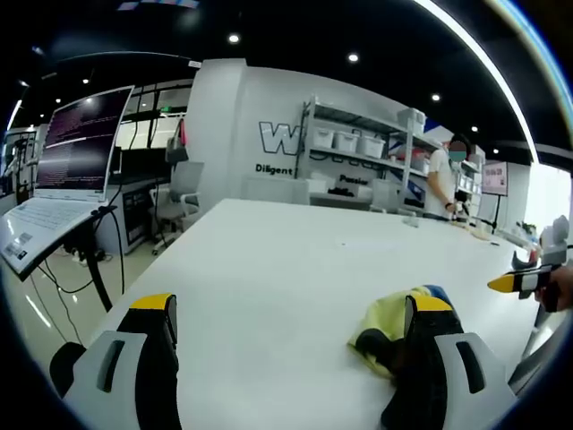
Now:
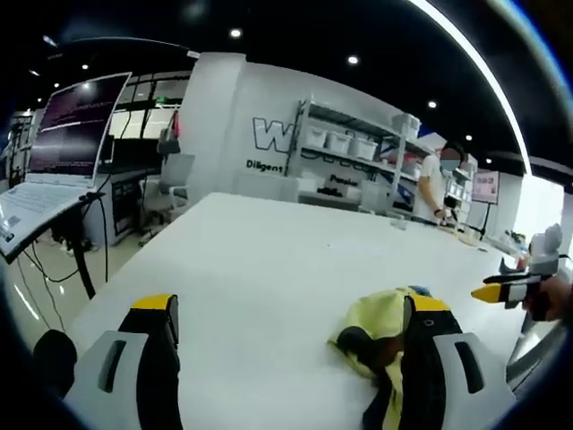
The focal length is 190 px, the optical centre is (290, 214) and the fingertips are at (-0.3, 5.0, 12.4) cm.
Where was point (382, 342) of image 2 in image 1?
[400, 343]
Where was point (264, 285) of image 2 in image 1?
[280, 290]
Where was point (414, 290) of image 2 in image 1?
[429, 289]
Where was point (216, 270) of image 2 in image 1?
[231, 277]
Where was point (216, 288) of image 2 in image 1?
[231, 294]
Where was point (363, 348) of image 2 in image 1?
[382, 350]
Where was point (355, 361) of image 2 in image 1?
[374, 362]
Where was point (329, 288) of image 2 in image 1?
[345, 291]
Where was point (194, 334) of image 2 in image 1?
[204, 338]
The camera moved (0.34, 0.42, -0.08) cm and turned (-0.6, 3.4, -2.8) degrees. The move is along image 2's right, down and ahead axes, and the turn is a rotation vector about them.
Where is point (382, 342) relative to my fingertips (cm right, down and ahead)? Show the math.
In image 1: (400, 343)
Lens distortion: too large to triangulate
Estimated depth ≈ 14.8 cm
Right of the camera ≈ 9.6 cm
Down from the camera ≈ 13.4 cm
From the fingertips = (right, down, depth) − fingertips = (9.6, 13.4, 14.8) − (-0.3, 5.0, 12.4) = (9.9, 8.4, 2.4) cm
Between the fingers? no
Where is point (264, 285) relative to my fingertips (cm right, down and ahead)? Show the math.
In image 1: (280, 290)
Lens distortion: small
With the camera's turn undone = (280, 290) rotated by (0.6, -3.4, 2.8) degrees = (265, 287)
Disparity in y = 287 − 285 = 2 px, too small to triangulate
Estimated depth ≈ 31.0 cm
Right of the camera ≈ -4.5 cm
Down from the camera ≈ 12.2 cm
From the fingertips = (right, down, depth) − fingertips = (-4.5, 12.2, 31.0) − (-0.3, 5.0, 12.4) = (-4.2, 7.2, 18.6) cm
Between the fingers? no
